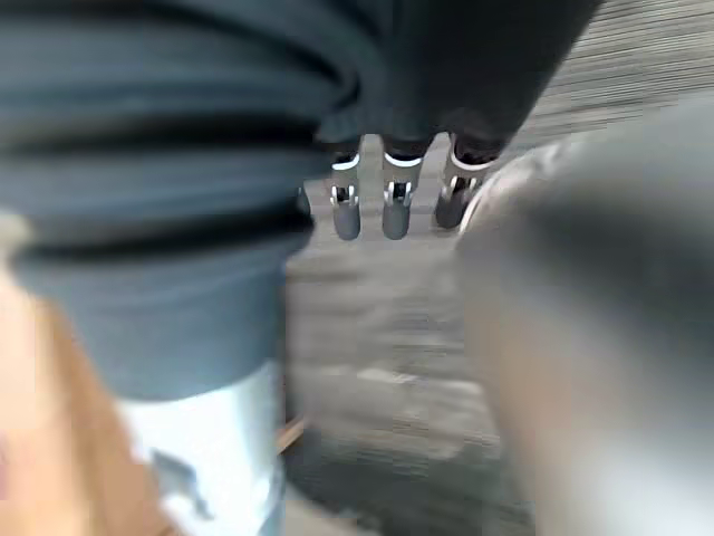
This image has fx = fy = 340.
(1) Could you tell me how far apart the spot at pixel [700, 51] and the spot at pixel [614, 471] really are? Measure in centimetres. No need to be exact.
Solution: About 59 cm, straight-line.
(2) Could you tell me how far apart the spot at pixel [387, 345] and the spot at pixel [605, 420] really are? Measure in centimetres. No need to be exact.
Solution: About 57 cm, straight-line.
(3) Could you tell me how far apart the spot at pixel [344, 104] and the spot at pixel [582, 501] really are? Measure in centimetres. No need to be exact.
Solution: About 14 cm, straight-line.
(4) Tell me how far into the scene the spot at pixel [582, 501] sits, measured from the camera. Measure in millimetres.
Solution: It's roughly 109 mm from the lens.
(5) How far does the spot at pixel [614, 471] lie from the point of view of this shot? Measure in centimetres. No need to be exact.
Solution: Maybe 10 cm.
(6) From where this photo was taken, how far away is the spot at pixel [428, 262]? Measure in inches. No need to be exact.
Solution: Roughly 24 in.
